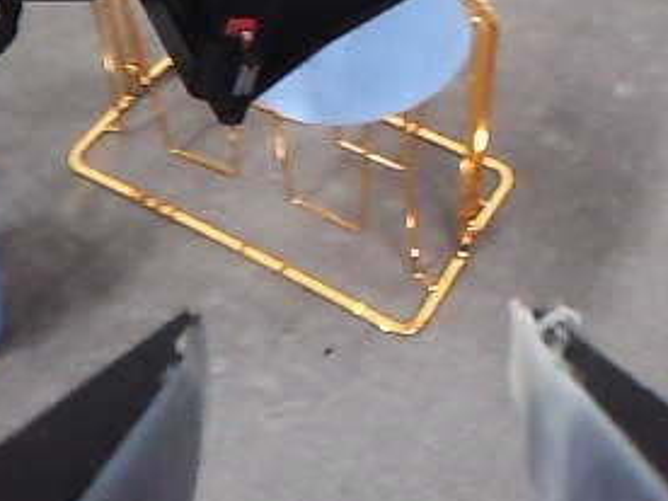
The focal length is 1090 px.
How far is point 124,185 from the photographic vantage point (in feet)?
2.001

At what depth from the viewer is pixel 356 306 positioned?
56.2 centimetres

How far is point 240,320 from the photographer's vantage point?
1.835ft

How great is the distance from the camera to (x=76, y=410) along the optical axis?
103mm

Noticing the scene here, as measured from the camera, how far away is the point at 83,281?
1.884 feet

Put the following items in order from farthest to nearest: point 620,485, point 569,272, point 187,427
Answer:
1. point 569,272
2. point 187,427
3. point 620,485

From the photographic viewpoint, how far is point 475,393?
0.534 metres

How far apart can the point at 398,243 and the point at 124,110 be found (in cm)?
18.5

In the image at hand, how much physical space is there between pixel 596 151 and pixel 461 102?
0.278 ft

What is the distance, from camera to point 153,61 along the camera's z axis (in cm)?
66.6

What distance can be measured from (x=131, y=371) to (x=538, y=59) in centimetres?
58.9

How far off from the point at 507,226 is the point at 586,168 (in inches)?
2.55

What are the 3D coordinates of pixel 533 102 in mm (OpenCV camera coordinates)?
(120, -88, 644)

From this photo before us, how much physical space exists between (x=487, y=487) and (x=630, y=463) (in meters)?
0.423

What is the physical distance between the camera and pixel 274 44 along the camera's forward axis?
32.9cm

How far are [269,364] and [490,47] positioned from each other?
0.619 ft

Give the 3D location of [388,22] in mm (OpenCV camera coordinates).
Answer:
(18, -77, 365)

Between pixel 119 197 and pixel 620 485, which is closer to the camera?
pixel 620 485

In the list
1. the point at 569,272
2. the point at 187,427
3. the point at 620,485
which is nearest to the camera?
the point at 620,485

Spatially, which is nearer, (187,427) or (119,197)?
(187,427)

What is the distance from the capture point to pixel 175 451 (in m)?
0.115

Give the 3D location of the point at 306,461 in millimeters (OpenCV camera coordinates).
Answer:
(-12, 96, 515)

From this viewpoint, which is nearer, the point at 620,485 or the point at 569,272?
the point at 620,485
